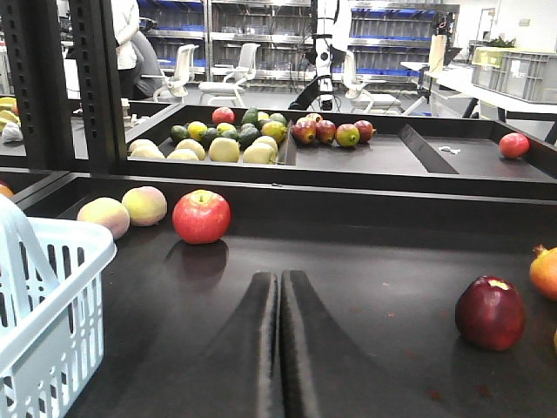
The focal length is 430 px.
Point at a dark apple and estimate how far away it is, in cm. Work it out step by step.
Pixel: (489, 313)
Opposite edges: (476, 345), (507, 281)
Size in the image = √((507 - 476)² + (345 - 281)²) = 71 px
Physical size ≈ 8.5 cm
Depth = focal length × physical size / size in the image = 430 × 8.5 / 71 = 51.5 cm
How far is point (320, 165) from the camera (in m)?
1.210
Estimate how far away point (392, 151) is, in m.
1.392
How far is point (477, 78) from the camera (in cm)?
252.4
